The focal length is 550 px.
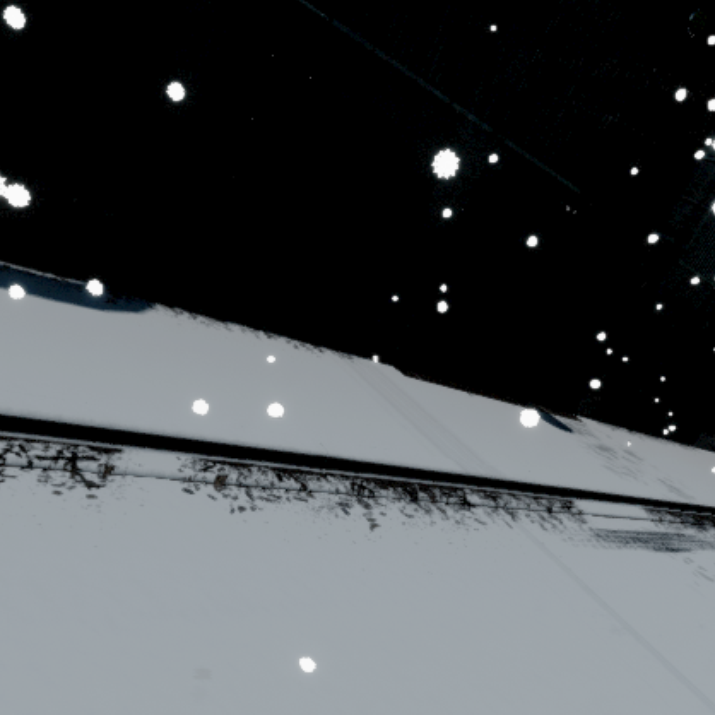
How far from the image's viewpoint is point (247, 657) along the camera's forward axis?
3412 millimetres

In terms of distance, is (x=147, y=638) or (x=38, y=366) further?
(x=38, y=366)

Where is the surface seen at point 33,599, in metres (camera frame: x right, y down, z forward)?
(-2.00, 1.50, 3.18)

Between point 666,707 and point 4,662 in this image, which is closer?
point 4,662

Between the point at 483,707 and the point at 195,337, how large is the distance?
629 cm

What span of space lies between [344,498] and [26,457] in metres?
3.17

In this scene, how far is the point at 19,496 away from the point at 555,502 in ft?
24.9

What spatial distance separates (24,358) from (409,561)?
14.4 feet

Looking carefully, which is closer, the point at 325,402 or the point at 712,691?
the point at 712,691

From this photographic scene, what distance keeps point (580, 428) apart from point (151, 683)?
44.6ft

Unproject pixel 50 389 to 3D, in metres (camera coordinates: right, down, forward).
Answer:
(-2.89, 0.33, 5.11)

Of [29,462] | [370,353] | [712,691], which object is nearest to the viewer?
[29,462]

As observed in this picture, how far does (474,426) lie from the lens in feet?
33.6

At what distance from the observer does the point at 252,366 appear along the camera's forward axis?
813 cm

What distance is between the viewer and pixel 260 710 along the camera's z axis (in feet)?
10.2

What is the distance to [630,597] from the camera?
22.1ft

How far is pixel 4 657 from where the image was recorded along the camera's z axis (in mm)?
2773

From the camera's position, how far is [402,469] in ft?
23.0

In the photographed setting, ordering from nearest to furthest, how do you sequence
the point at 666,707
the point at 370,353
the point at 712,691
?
1. the point at 666,707
2. the point at 712,691
3. the point at 370,353

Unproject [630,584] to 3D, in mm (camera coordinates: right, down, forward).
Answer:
(3682, 3100, 7125)

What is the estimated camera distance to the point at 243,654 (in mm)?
3425

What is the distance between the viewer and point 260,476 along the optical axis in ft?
18.4

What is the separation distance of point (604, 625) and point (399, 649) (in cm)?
303
